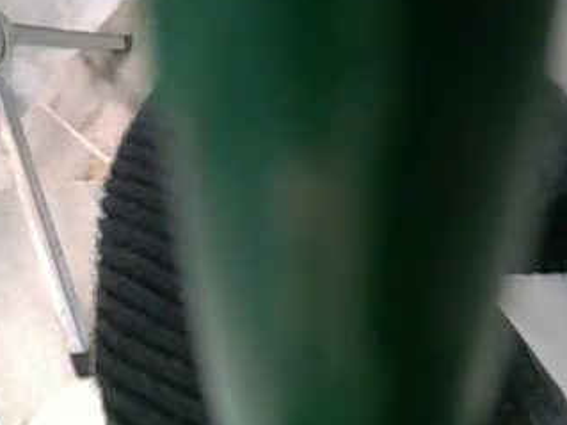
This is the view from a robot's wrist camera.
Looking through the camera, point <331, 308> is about 2.6 inches away.
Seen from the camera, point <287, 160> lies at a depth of 2.7 inches.
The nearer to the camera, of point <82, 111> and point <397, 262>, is point <397, 262>.
